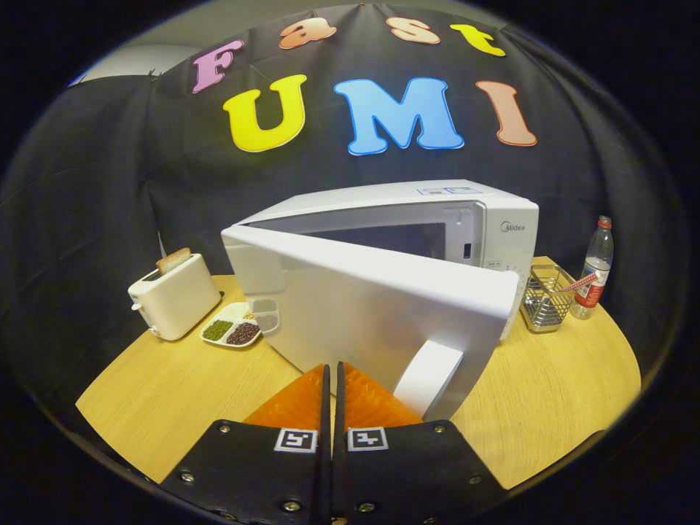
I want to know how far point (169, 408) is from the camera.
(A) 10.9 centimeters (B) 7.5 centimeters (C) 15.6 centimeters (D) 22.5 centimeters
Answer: D
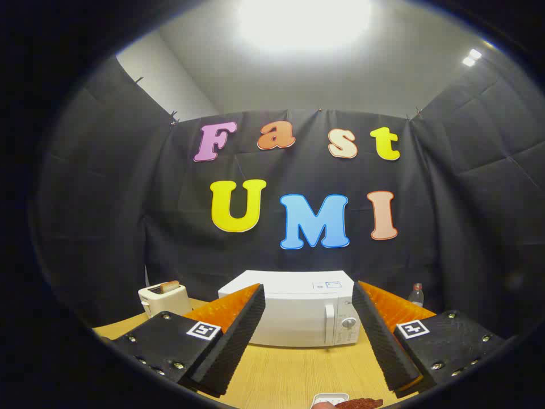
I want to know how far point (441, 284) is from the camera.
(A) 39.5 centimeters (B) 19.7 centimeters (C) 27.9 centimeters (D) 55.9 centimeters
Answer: D
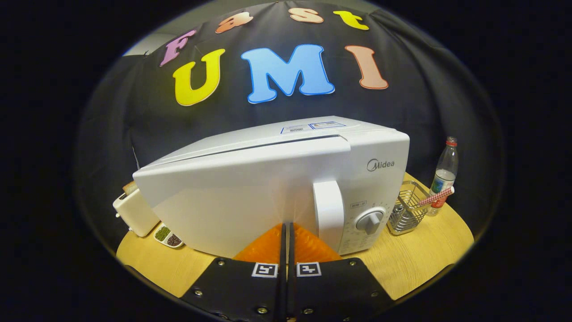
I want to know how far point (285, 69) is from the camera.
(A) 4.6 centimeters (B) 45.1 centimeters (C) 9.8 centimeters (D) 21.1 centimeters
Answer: B
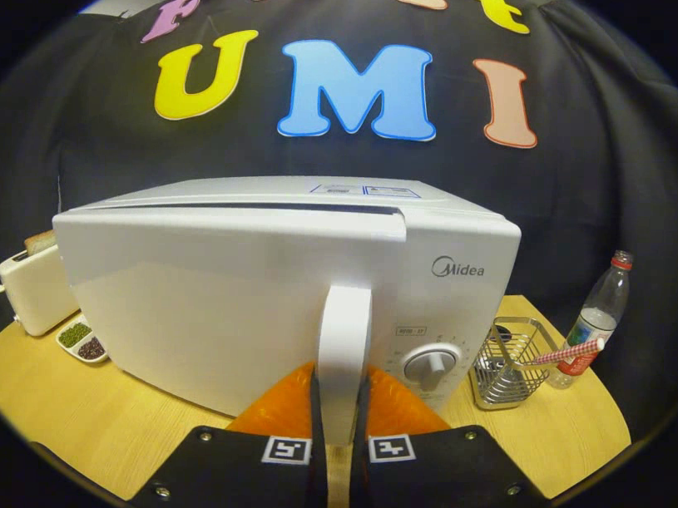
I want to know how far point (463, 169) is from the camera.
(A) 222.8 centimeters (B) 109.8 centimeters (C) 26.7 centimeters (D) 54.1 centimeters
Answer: D
